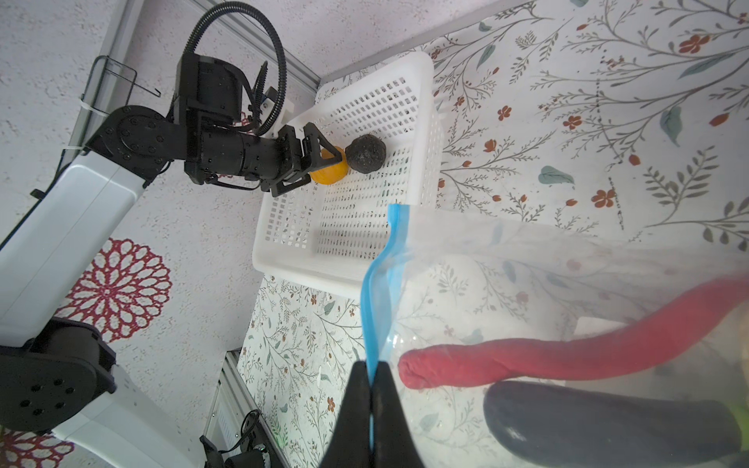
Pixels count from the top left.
(1) Image question: is the white basket @ 323,231 up or down from the black ball @ 365,151?
Solution: down
(2) Is the black ball @ 365,151 more than 3 centimeters in width? (yes/no)
Solution: yes
